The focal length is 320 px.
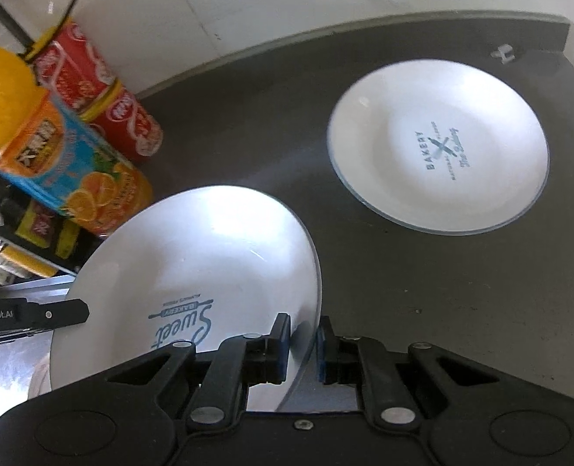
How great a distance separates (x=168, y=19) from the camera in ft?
0.865

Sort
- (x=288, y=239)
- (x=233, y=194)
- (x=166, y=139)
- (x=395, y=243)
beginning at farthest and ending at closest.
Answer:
(x=166, y=139)
(x=395, y=243)
(x=233, y=194)
(x=288, y=239)

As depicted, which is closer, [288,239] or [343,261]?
[288,239]

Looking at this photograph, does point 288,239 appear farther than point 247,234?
No

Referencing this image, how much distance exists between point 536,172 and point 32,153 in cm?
37.2

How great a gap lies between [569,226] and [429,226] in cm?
12.8

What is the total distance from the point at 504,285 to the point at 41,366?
43.2cm

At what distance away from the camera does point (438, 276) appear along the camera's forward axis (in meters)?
0.202

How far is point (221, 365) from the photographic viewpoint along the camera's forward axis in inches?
2.99

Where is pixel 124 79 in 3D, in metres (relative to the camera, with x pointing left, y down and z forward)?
(0.196, -0.185, 0.322)

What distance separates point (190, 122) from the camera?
35.7 centimetres

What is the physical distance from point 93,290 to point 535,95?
0.422 meters

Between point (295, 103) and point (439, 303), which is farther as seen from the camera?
point (295, 103)

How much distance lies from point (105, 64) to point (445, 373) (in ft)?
1.258

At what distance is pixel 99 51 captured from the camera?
0.279m

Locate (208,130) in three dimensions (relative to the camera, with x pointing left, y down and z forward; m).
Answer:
(0.087, -0.113, 0.338)

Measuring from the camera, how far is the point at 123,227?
0.205 metres

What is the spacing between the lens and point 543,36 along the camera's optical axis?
0.228 metres

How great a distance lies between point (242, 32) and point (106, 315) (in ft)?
0.953

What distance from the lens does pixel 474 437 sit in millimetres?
42

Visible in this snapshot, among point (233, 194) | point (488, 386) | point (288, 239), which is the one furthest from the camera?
point (233, 194)

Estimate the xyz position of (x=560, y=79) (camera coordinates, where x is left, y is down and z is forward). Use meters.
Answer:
(-0.293, -0.174, 0.227)

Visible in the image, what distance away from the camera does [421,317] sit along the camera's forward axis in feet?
0.642
